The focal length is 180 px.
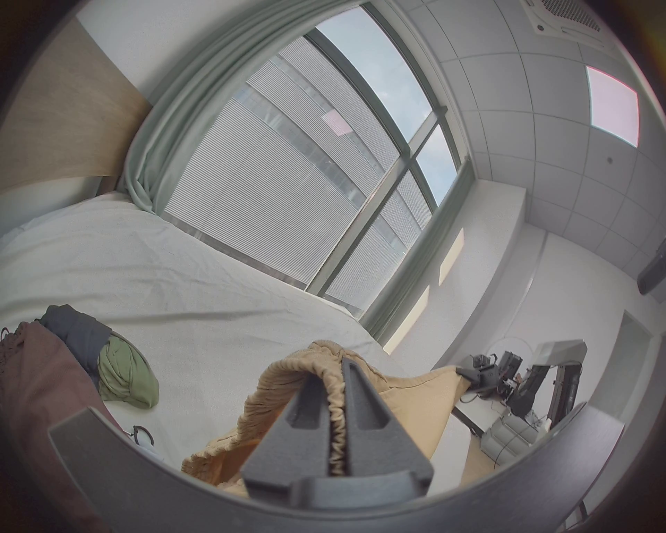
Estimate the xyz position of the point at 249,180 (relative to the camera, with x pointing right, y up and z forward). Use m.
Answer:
(-0.543, 0.565, 1.047)

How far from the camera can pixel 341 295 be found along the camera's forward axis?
175.2cm

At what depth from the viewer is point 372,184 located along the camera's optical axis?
5.169 ft

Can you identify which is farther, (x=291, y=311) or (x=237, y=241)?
(x=237, y=241)

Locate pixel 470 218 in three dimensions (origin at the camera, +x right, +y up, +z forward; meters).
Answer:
(1.862, 0.655, 2.014)

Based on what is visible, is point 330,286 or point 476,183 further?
point 476,183

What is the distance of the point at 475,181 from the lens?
2.129 meters

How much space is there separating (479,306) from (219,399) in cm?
243.8

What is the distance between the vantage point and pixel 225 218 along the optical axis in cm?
105.8

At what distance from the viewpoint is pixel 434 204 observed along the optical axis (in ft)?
6.939

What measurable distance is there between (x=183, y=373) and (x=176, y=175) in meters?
0.995

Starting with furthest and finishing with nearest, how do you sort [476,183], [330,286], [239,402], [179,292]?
[476,183], [330,286], [179,292], [239,402]

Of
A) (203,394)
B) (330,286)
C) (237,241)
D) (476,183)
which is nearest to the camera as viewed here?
(203,394)

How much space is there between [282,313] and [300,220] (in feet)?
2.588

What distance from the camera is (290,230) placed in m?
1.351

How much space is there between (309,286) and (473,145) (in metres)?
2.720

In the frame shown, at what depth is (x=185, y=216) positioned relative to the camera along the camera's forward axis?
904 mm

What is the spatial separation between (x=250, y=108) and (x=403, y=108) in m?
1.468

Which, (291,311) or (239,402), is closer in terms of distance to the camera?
(239,402)

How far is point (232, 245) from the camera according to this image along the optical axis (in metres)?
1.153

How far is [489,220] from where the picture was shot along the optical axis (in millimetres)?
1824

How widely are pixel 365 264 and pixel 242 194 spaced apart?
123.8 centimetres

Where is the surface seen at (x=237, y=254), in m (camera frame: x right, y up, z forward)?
(-0.676, 0.092, 1.195)
